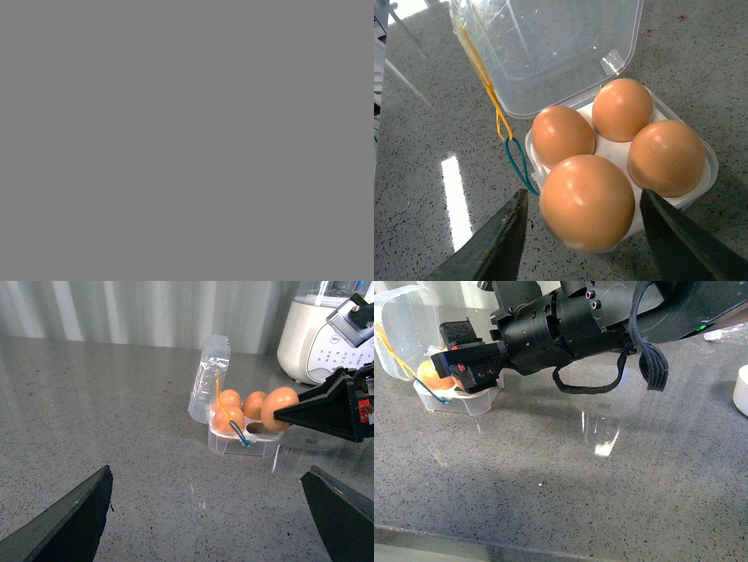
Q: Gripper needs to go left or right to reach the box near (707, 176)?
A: Right.
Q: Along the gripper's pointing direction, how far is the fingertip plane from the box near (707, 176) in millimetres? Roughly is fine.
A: 25 millimetres.
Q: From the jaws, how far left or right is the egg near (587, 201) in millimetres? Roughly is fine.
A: Right by 2 millimetres.
